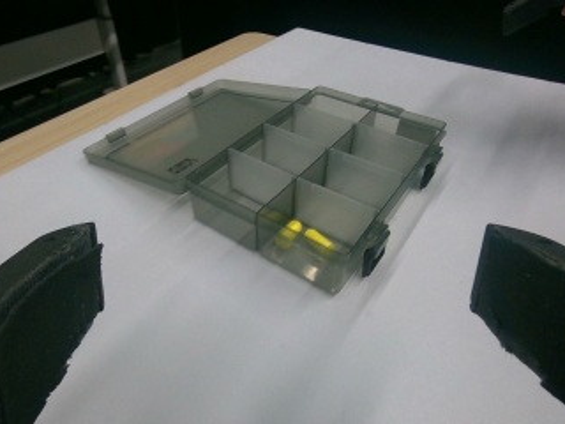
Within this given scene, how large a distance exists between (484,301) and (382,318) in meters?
0.165

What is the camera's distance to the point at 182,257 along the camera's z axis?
274 millimetres

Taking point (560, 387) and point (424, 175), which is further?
point (424, 175)

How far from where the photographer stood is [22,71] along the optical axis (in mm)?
1457

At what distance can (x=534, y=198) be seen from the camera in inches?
13.53

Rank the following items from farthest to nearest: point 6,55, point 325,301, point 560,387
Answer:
point 6,55
point 325,301
point 560,387

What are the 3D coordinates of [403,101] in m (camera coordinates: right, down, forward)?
(0.142, -0.131, 0.466)

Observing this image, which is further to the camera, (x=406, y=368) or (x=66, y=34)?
(x=66, y=34)

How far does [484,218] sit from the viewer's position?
1.056 ft

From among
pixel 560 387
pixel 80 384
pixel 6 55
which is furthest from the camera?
pixel 6 55

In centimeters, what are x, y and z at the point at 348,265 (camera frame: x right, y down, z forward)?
(4.0, 3.3, 23.8)

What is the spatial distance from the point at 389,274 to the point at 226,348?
123mm

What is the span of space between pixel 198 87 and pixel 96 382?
346 millimetres

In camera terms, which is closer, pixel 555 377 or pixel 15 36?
pixel 555 377

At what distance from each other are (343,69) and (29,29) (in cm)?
160.4

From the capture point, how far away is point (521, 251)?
3.15 inches

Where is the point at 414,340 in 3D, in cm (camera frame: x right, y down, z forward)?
(7.9, 7.8, 23.8)

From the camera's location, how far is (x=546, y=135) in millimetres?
421

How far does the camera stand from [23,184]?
32.3cm

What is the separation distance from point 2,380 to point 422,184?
32.9 cm

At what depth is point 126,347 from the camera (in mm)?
222

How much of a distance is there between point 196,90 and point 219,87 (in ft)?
0.102

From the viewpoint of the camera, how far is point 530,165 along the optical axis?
38.0cm
